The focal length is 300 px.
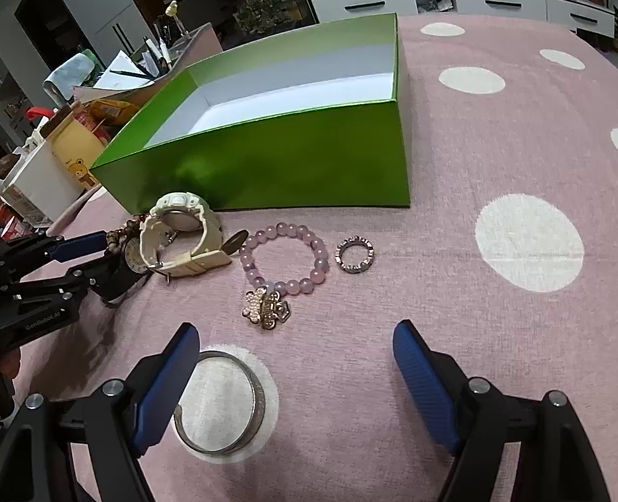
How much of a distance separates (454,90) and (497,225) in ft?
0.548

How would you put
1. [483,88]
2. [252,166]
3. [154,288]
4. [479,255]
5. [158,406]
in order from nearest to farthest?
[158,406] → [479,255] → [252,166] → [154,288] → [483,88]

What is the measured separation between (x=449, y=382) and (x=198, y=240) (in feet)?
0.657

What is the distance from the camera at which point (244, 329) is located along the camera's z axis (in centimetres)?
16.7

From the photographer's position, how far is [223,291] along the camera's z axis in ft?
0.615

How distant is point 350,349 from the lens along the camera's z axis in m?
0.143

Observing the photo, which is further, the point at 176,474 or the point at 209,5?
the point at 209,5

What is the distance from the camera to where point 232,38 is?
275.4cm

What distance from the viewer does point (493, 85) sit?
0.229 m

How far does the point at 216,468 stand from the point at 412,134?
0.844 ft

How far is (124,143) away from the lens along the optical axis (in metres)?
0.260

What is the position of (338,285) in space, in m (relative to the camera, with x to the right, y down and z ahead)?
(0.016, 0.019, 0.165)

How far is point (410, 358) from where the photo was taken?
10.1 cm

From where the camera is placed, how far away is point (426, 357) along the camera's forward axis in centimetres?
9.0

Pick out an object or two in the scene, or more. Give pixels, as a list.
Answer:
- bangle [222, 408]

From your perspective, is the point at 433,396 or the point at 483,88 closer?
the point at 433,396

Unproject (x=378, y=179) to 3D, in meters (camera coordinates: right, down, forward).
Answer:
(0.040, -0.041, 0.166)

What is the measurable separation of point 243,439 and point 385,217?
150 mm
